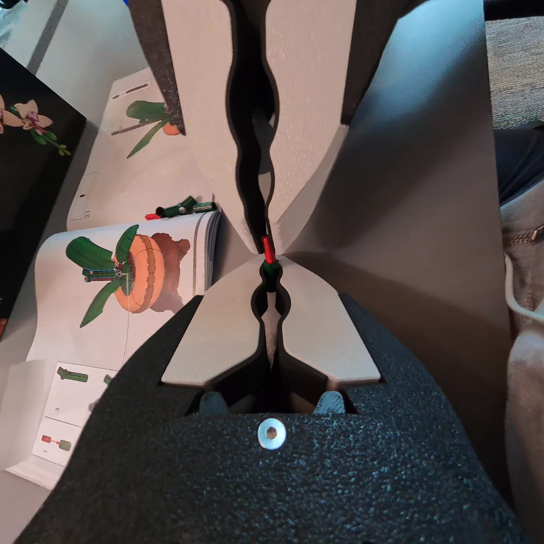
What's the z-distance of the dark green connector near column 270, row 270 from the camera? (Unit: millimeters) 114
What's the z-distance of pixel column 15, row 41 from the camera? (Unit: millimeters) 458
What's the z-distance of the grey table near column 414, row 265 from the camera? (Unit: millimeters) 122
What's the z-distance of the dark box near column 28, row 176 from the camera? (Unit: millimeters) 233
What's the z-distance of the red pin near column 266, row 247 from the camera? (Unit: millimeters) 106
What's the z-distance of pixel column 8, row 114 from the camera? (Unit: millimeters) 216
